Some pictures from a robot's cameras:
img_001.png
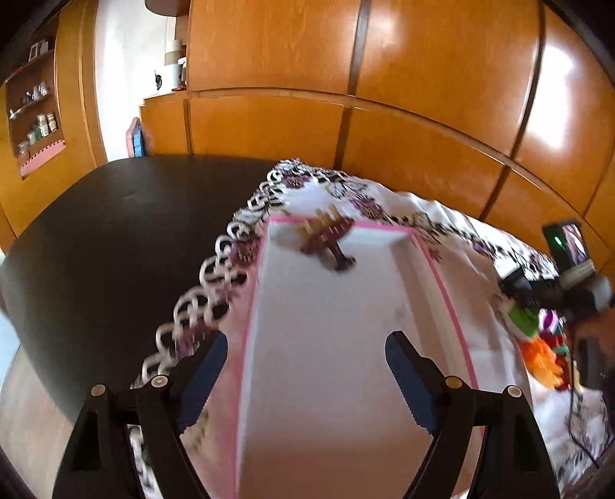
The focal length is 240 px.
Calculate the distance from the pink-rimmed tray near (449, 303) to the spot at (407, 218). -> Approximately 7.7 inches.
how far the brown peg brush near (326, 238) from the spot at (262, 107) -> Approximately 15.3 inches.
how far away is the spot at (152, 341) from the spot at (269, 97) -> Approximately 19.2 inches.
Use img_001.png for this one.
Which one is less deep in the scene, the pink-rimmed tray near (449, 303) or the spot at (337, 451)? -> The spot at (337, 451).
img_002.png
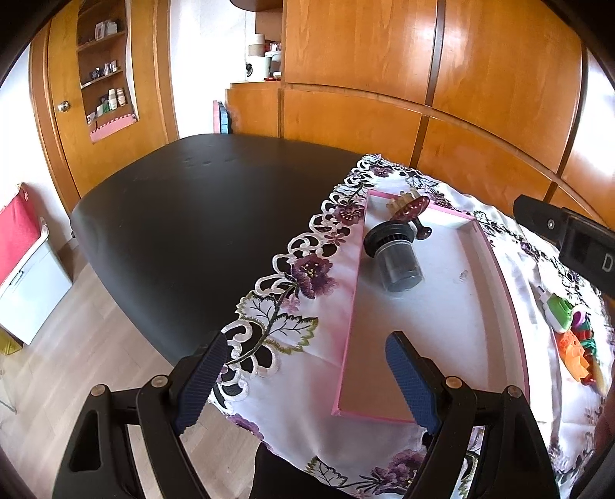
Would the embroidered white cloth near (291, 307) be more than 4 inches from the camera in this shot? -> Yes.
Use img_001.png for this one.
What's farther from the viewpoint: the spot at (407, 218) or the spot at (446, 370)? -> The spot at (407, 218).
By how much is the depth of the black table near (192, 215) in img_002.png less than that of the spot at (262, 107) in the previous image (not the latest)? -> 3.1 inches.
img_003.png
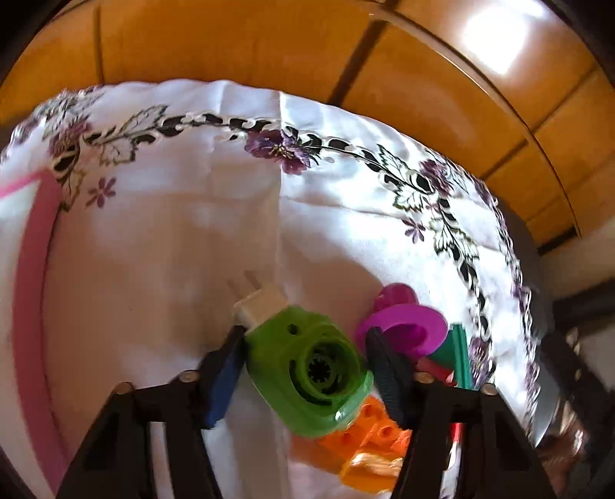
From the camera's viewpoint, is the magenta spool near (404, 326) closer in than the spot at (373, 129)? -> Yes.
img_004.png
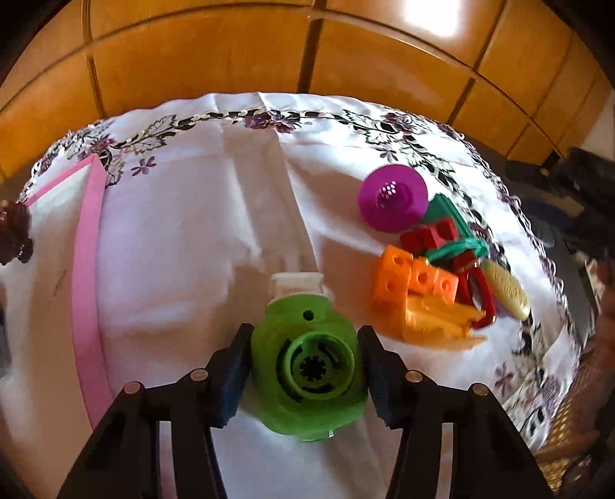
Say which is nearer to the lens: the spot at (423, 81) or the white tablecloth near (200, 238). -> The white tablecloth near (200, 238).
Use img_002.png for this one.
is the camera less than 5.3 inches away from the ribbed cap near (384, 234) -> No.
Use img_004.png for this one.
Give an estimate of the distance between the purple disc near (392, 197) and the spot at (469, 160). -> Approximately 11.8 inches.
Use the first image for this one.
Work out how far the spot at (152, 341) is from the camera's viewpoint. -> Approximately 7.2 inches.
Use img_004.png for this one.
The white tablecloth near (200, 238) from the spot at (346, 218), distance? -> Approximately 4.3 inches.
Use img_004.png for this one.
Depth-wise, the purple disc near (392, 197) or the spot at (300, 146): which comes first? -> The purple disc near (392, 197).
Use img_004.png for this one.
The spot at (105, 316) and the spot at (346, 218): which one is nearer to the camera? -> The spot at (105, 316).
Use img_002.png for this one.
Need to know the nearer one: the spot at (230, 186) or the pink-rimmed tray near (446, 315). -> The pink-rimmed tray near (446, 315).
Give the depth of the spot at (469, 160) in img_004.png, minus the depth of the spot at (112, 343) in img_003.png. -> 8.7 inches.
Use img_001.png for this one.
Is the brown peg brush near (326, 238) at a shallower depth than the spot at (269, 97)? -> Yes.
